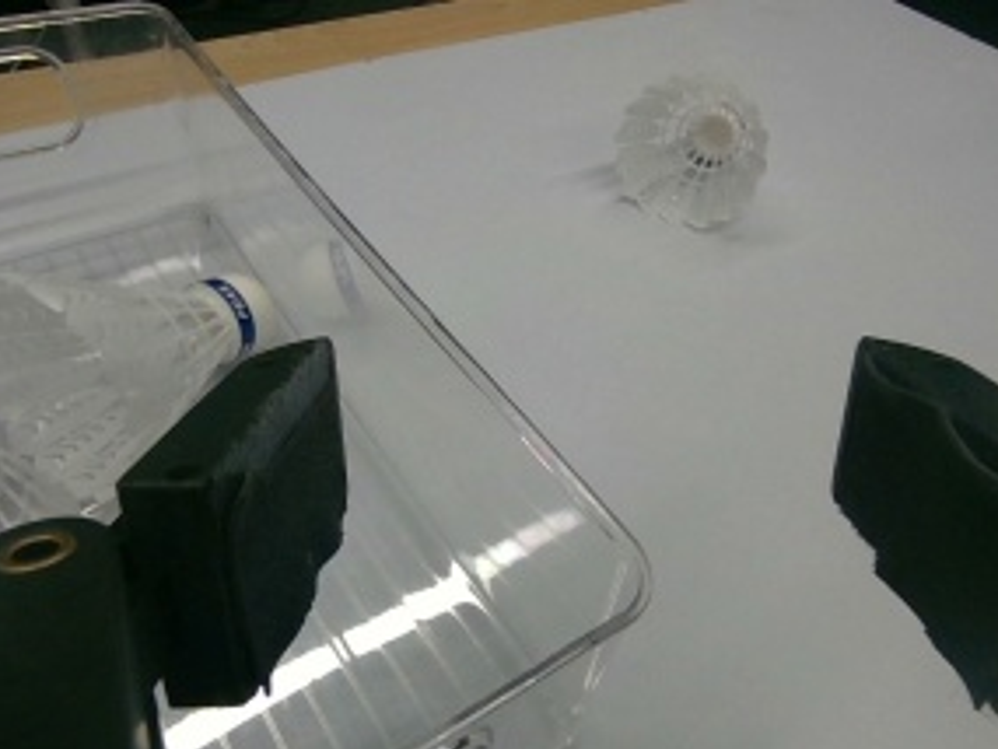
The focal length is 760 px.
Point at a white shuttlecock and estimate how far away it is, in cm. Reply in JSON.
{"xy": [691, 134], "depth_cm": 32.5}
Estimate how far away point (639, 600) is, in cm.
12.3
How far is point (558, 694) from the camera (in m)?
0.133
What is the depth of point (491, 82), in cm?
41.5
